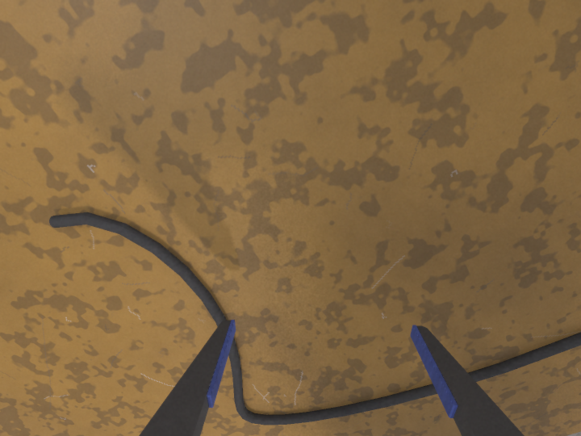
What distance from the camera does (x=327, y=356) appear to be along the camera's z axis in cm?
15.2

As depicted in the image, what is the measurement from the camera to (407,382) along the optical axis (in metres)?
0.16

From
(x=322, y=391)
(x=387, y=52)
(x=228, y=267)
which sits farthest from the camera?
(x=322, y=391)

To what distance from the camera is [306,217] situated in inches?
4.65

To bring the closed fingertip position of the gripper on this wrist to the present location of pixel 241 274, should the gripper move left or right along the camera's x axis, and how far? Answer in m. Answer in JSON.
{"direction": "left", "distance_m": 0.037}

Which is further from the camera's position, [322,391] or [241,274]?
[322,391]

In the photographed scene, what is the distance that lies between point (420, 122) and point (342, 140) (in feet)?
0.10

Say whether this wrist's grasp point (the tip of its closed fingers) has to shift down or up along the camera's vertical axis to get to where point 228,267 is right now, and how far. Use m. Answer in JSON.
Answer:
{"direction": "up", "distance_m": 0.021}

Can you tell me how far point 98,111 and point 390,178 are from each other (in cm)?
11.8

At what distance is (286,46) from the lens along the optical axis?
9.3cm

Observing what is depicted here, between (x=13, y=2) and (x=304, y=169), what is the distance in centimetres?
11.2

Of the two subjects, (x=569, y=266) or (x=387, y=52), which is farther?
(x=569, y=266)

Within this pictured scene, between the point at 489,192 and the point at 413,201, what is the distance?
0.03 m

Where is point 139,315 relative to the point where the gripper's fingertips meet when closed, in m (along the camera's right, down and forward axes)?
(-0.093, 0.006, 0.030)

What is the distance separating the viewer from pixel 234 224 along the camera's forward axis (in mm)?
119

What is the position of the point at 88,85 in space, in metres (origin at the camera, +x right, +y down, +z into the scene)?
(-0.074, -0.049, 0.097)

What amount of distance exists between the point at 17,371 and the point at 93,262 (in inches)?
3.88

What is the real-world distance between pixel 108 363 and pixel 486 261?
0.21m

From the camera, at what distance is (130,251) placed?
124 millimetres

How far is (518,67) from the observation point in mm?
96

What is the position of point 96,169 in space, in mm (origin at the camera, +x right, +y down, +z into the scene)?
(-80, -20, 109)

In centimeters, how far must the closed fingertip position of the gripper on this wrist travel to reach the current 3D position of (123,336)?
11.3

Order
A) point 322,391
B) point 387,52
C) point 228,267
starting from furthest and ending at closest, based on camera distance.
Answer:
point 322,391 > point 228,267 > point 387,52

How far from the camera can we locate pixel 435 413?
0.570 ft

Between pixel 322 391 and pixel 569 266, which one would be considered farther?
pixel 322 391

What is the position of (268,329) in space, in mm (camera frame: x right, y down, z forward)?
(-12, 61, 144)

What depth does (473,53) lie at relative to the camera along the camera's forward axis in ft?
0.31
